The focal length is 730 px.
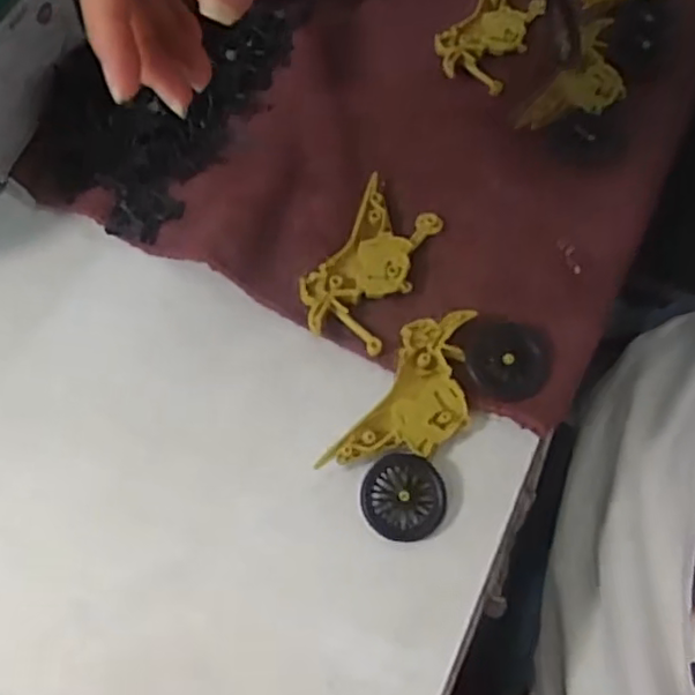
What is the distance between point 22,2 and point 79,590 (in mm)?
297

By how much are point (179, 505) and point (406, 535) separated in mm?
107

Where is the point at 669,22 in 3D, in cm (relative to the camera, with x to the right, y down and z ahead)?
(19.8, -20.0, 45.1)

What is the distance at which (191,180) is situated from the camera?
423 millimetres

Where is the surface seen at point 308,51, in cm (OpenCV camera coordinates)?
(-2.5, -18.9, 46.2)

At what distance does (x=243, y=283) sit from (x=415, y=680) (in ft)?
0.669

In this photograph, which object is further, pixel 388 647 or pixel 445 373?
pixel 445 373

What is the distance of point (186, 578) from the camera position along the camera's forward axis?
32.7 centimetres

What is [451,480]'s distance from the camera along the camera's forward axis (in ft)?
1.142

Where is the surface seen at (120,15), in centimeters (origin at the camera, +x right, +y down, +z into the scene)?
(-7.1, -10.3, 22.5)

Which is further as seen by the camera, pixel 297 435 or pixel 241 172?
pixel 241 172

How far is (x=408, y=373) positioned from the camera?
0.357 metres

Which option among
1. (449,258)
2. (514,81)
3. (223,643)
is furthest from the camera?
(514,81)

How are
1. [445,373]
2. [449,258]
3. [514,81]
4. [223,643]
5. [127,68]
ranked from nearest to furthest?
[127,68] → [223,643] → [445,373] → [449,258] → [514,81]

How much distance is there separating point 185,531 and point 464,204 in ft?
0.750

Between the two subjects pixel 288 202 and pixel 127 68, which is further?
pixel 288 202

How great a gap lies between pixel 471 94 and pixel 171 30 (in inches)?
9.04

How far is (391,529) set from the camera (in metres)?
0.332

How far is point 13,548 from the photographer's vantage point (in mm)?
338

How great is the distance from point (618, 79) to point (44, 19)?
0.336 meters

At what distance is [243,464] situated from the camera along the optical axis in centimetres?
35.4

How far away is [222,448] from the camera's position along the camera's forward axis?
35.7cm

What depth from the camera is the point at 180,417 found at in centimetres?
36.3
